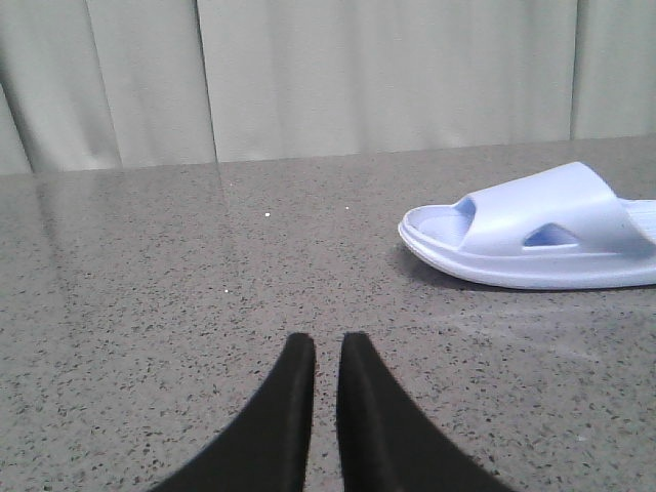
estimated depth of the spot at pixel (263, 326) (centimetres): 29.5
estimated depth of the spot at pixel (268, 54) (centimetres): 58.8
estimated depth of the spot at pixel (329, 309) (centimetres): 30.8
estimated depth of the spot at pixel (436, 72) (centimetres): 60.7
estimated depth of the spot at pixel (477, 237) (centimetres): 30.7
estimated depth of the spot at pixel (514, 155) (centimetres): 58.2
